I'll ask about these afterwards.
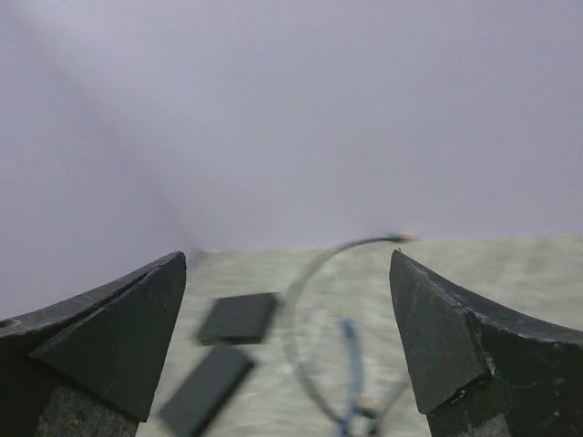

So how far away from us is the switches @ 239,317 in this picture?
From the viewpoint of this photo, the switches @ 239,317 are 65.7 centimetres away.

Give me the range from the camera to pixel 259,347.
From the lens, pixel 259,347 is about 60.5 centimetres away.

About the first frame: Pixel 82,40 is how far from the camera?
From the lens, pixel 82,40 is about 68.0 centimetres away.

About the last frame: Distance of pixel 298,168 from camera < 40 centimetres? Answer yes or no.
No

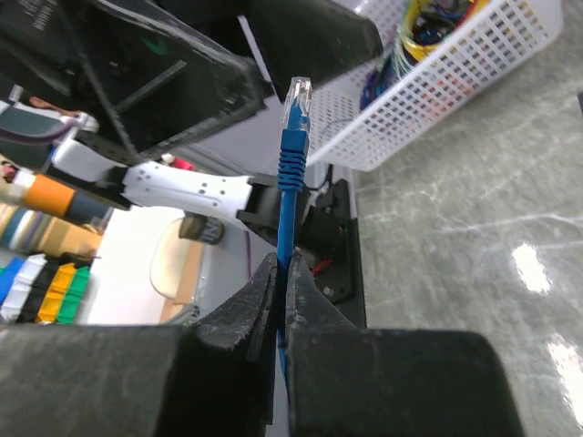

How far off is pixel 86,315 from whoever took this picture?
From the viewpoint of this photo, pixel 86,315 is 189.4 centimetres away.

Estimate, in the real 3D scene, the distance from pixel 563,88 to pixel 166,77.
The estimated distance from pixel 166,77 to pixel 563,88 is 37.3 centimetres.

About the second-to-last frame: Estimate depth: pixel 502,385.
Pixel 502,385 appears at a camera distance of 6.6 centimetres.

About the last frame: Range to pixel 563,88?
In camera coordinates, pixel 563,88 has a depth of 34.0 centimetres.

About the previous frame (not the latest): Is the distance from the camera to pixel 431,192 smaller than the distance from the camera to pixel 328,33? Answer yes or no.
No

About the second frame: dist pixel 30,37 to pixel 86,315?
In the real scene, pixel 30,37 and pixel 86,315 are separated by 205.2 centimetres, point to point.

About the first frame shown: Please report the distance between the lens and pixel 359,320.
The estimated depth of pixel 359,320 from the camera is 55.4 centimetres.

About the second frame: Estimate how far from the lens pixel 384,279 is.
The scene depth at pixel 384,279 is 42.8 centimetres.

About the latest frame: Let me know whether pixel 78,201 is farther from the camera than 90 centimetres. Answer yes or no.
Yes

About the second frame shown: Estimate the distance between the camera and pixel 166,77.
The picture puts pixel 166,77 at a depth of 13.8 centimetres.

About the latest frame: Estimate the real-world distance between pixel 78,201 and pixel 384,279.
Pixel 384,279 lies at a distance from pixel 78,201 of about 242.7 centimetres.

